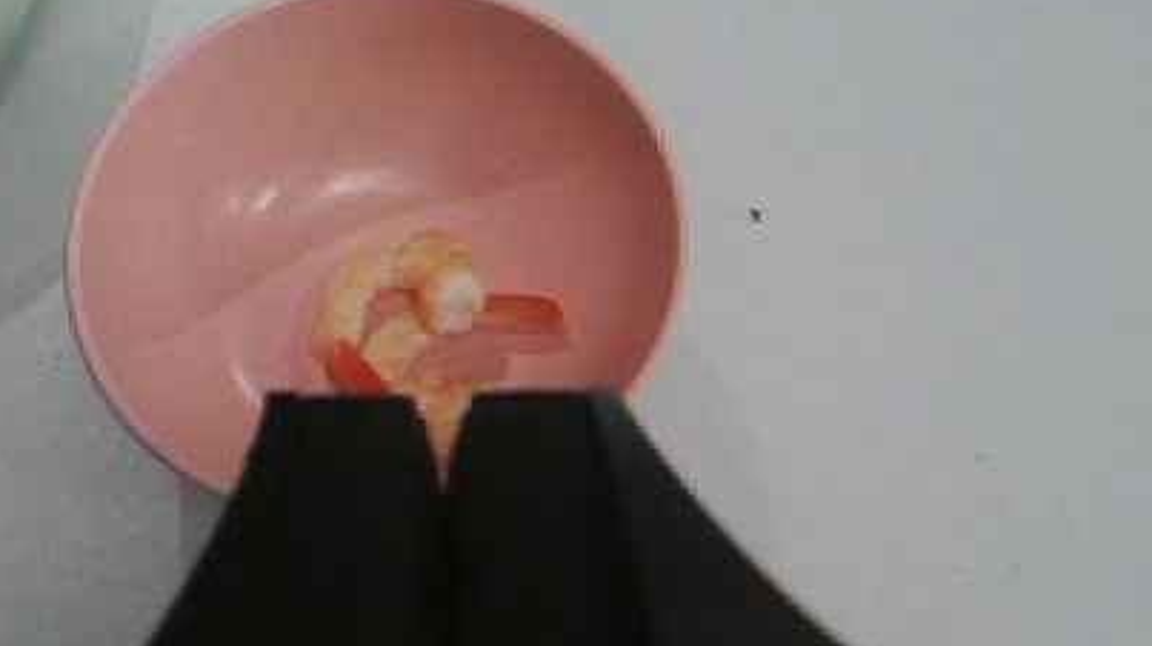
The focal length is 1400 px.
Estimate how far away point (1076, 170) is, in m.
0.36
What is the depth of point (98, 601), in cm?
31.5
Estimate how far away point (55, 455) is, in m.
0.33
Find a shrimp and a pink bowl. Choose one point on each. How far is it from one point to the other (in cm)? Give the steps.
Shrimp: at (421, 312), depth ≈ 33.2 cm
Pink bowl: at (227, 210), depth ≈ 33.9 cm
Gap across the image ≈ 5.3 cm
Depth gap = 33.9 − 33.2 = 0.7 cm
Distance = √(gap across the image² + depth gap²) = √(5.3² + 0.7²) = 5.3 cm
